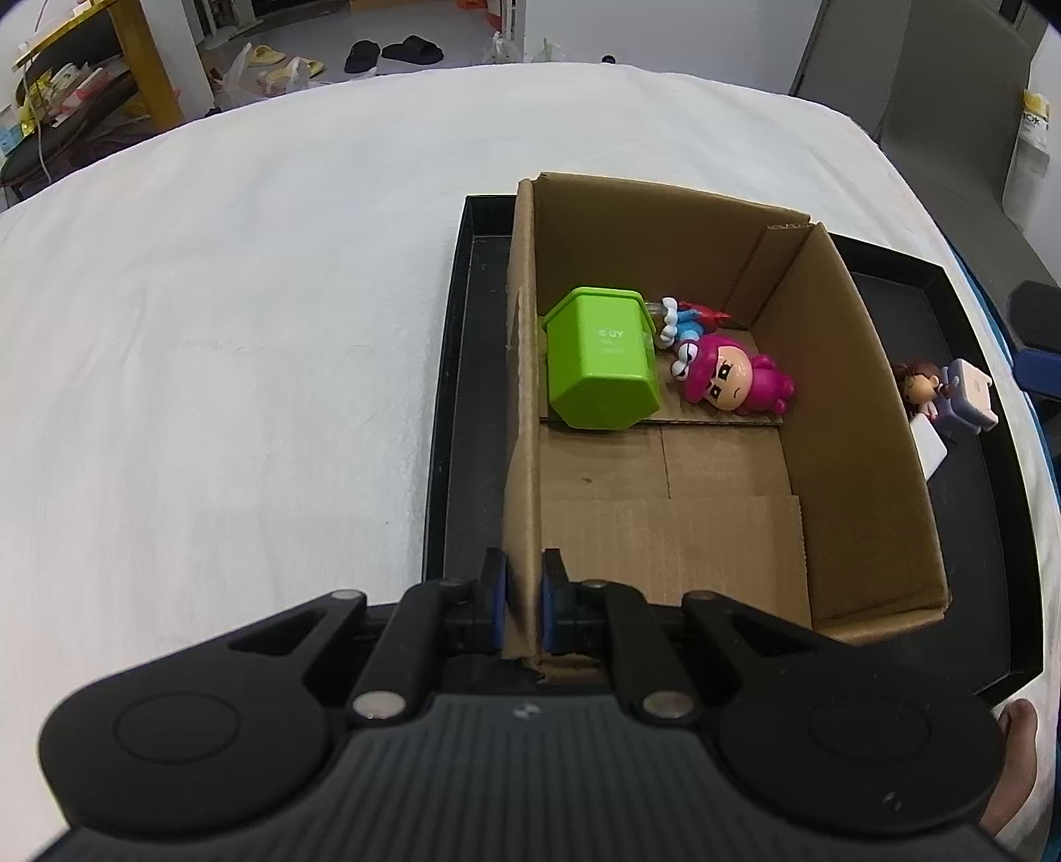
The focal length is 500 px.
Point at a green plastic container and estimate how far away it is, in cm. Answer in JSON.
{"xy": [599, 359], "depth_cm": 20.2}
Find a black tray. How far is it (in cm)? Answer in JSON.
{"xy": [458, 372], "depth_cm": 27.6}
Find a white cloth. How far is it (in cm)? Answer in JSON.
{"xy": [233, 332], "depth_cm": 29.3}
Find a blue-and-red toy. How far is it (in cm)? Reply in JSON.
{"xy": [689, 319], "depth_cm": 25.1}
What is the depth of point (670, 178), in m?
0.371
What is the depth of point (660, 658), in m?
0.070
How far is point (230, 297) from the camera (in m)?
0.308
